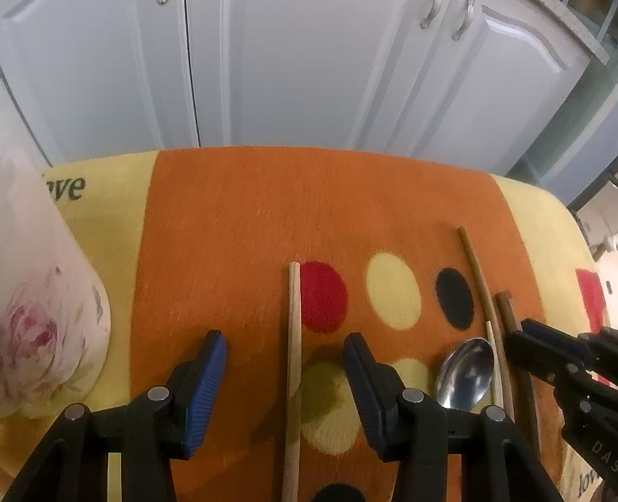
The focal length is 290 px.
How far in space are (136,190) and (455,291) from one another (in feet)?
0.635

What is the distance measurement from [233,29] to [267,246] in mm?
460

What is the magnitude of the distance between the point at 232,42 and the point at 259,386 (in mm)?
530

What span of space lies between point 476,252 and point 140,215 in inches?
8.04

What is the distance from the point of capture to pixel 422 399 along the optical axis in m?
0.074

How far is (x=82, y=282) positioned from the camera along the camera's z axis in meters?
0.086

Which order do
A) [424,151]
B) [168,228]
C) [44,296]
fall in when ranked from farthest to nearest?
1. [424,151]
2. [168,228]
3. [44,296]

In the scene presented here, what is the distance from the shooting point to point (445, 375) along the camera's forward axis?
0.376ft

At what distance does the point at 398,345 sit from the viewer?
13.2cm

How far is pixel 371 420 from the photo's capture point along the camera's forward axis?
7.6 centimetres

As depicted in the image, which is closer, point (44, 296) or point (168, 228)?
point (44, 296)

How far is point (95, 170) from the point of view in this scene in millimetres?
152

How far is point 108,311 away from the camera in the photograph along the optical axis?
111 mm

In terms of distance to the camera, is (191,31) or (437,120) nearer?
(191,31)

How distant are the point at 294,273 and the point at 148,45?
526 mm

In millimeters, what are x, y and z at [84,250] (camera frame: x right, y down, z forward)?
(-121, -3, 125)

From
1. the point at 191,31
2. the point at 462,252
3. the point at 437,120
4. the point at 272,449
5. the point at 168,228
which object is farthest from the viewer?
the point at 437,120

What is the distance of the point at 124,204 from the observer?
0.143 m

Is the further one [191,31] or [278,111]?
[278,111]

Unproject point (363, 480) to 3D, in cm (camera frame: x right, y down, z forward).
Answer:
(2.7, 10.0, 9.9)

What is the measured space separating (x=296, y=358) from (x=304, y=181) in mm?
101

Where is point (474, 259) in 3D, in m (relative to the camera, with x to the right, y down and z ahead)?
(0.103, 0.004, 0.162)

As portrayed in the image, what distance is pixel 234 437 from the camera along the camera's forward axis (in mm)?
100
